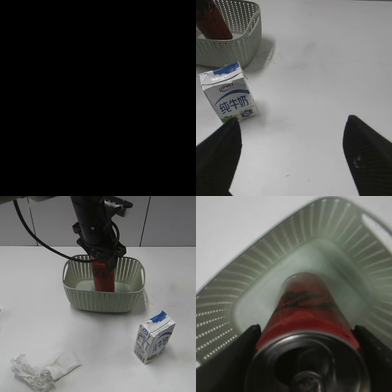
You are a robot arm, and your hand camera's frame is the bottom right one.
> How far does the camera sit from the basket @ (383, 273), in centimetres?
Looks like 21.5 cm.
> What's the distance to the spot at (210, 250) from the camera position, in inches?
The spot at (210, 250) sits about 10.4 in away.
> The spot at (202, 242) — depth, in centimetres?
That's 26.4 cm.
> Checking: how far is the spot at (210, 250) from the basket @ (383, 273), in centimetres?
Approximately 21.3 cm.
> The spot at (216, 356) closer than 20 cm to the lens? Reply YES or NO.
YES.
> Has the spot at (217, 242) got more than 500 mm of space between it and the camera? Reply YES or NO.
NO.
